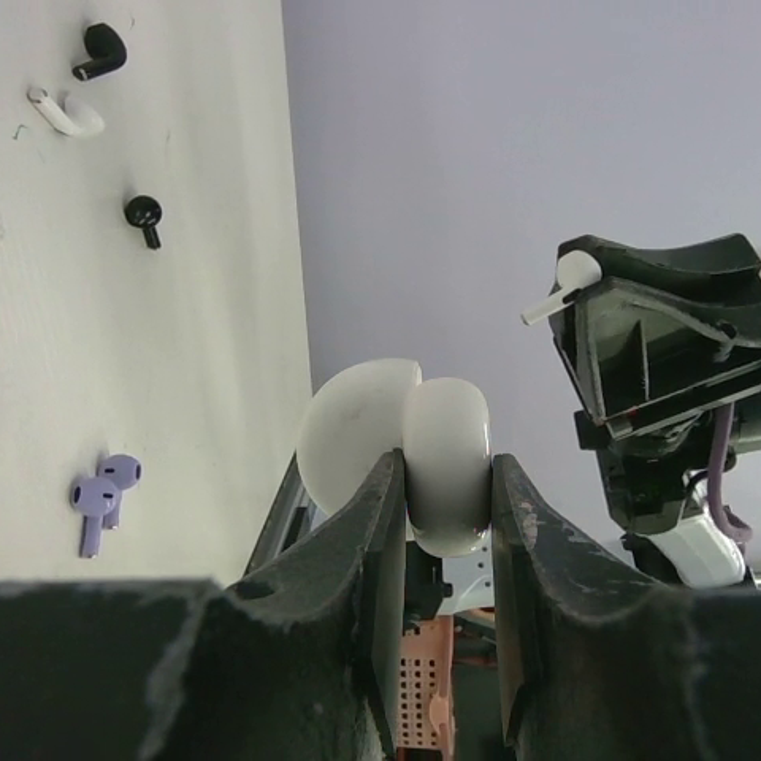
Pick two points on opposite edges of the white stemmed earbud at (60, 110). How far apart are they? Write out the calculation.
True size: about 3.0 cm
Edges: (28, 91), (99, 134)
Size in pixels = sqrt((99 - 28)^2 + (134 - 91)^2) = 83 px
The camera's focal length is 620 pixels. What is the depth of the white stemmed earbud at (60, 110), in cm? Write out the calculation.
Distance from the camera = focal length * true size / size in pixels = 620 * 3.0 / 83 = 22.4 cm
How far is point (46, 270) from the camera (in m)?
0.225
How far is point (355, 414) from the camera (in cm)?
15.7
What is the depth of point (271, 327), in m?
0.577
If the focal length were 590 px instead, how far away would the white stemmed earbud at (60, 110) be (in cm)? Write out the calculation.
Distance from the camera = focal length * true size / size in pixels = 590 * 3.0 / 83 = 21.3 cm
